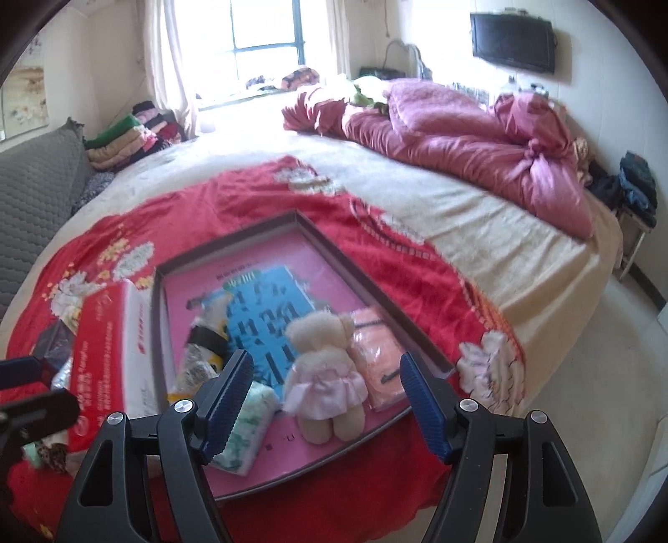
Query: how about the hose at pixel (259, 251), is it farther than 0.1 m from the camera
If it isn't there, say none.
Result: none
Query: how far the spot at (460, 299) from the spot at (150, 402)
Reply in plain English.
Result: Straight-line distance, the spot at (460, 299) to the spot at (150, 402): 0.312 m.
Query: Locate a teddy bear and estimate the distance from the camera (m). If it isn't there, say none.
Result: (323, 368), 0.181 m
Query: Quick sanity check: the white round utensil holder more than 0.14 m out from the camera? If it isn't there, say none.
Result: none
Query: Does the camera see the spot at (420, 390) at a greater distance than the tray at pixel (377, 298)? If it isn't there, say none.
Result: No
